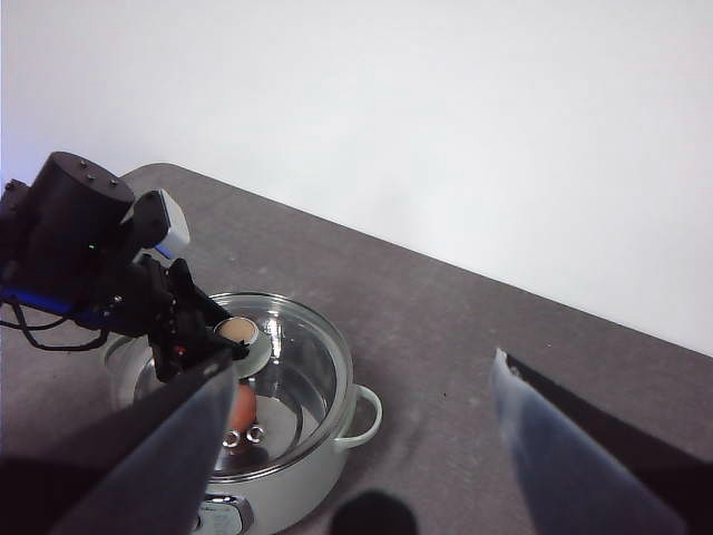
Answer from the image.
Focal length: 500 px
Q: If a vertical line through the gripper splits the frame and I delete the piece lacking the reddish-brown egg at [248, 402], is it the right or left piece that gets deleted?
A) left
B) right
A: B
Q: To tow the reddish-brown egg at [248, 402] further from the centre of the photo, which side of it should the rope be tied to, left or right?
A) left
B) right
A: A
